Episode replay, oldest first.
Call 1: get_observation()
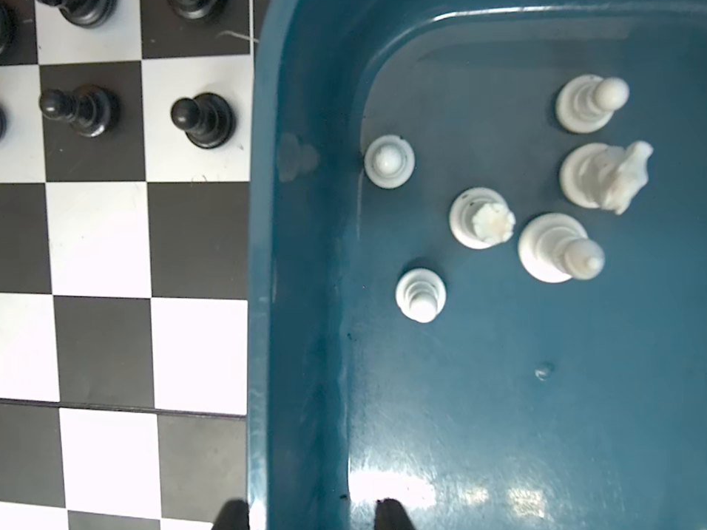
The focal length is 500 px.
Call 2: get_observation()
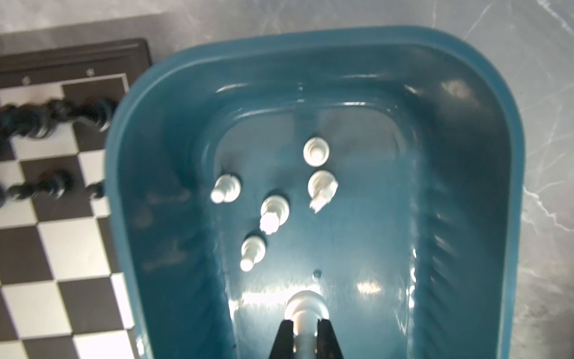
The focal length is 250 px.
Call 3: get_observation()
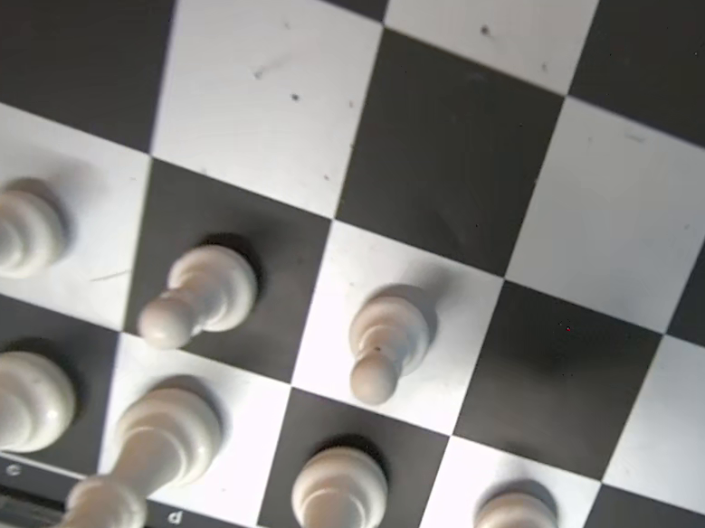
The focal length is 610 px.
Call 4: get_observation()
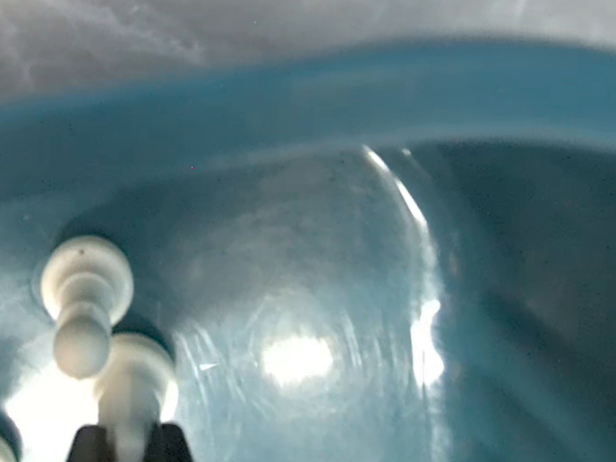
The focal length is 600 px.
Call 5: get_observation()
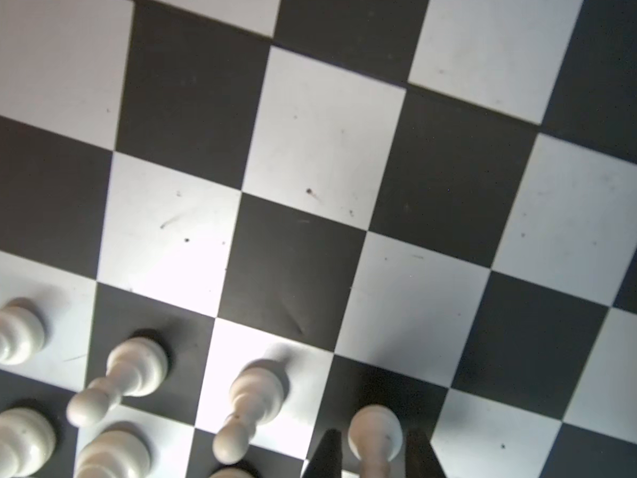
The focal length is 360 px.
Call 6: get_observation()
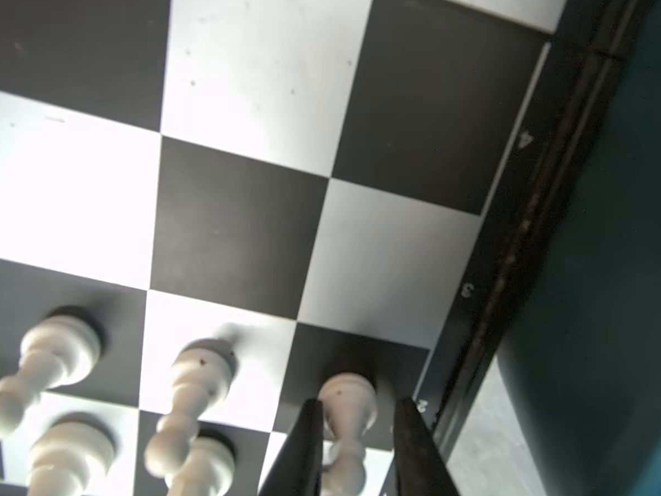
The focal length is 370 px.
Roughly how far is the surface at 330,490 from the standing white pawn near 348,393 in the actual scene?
~1.9 centimetres
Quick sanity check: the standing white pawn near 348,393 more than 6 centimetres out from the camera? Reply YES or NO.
YES
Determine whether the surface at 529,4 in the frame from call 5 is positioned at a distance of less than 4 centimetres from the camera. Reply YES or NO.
NO
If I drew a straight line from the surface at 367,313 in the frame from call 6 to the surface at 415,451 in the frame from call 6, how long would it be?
~2.9 centimetres
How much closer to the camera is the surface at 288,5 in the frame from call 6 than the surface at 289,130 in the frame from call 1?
4.4 centimetres
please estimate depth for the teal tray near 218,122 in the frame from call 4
~3.6 centimetres
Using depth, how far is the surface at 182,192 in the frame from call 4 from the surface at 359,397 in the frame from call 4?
~5.2 centimetres
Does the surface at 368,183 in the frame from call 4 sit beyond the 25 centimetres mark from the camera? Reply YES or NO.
NO
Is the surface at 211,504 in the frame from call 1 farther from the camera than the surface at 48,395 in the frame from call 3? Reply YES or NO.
YES
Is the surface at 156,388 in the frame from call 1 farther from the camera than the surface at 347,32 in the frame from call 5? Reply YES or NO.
YES
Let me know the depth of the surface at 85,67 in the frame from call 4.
~9.3 centimetres
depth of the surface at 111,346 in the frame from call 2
~17.2 centimetres
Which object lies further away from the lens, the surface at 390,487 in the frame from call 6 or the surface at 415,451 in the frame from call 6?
the surface at 390,487 in the frame from call 6
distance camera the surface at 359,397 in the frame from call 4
~12.8 centimetres
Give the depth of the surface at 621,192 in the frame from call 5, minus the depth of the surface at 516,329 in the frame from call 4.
-3.0 centimetres
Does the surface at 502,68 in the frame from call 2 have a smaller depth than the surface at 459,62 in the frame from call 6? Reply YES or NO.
NO
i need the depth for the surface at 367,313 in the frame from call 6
~9.4 centimetres
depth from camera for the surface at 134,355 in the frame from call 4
~10.8 centimetres
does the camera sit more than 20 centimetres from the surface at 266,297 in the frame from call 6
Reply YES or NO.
NO
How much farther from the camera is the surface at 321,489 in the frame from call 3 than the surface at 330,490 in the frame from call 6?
4.0 centimetres
